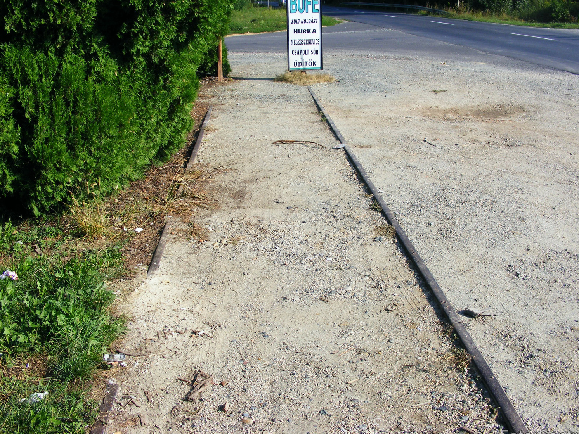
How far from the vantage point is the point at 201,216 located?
5300 millimetres

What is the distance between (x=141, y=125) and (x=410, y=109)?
5.59 metres

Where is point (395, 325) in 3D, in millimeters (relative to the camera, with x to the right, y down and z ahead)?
(722, 737, 3580)

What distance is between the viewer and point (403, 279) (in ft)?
13.6

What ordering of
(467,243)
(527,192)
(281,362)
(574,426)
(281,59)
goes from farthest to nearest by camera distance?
(281,59)
(527,192)
(467,243)
(281,362)
(574,426)

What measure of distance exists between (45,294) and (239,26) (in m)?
26.6

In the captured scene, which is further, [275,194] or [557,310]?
[275,194]

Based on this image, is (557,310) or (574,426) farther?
(557,310)

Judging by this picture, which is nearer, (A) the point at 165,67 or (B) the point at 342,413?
(B) the point at 342,413

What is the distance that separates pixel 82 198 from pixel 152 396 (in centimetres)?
265

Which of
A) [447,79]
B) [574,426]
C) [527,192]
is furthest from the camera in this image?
[447,79]

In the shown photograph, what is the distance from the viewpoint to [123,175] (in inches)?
223

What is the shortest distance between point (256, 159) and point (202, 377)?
14.1 ft

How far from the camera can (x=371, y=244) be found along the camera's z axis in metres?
4.71

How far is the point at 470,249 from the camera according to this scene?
180 inches

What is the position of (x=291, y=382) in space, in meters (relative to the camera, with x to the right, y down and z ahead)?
(0.01, 0.97, 3.06)

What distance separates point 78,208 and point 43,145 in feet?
2.17

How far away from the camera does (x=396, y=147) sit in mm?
7501

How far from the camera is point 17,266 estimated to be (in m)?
3.88

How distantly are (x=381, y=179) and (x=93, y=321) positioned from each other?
3955mm

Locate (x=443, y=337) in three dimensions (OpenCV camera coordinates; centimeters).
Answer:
(100, 79, 343)

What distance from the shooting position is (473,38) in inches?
846

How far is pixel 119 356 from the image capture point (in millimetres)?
3201
